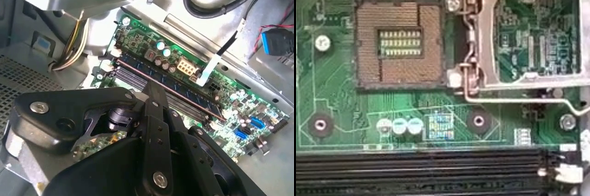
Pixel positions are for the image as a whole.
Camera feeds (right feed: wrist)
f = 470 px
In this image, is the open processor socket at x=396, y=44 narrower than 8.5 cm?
Yep

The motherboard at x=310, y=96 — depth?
About 21.9 cm

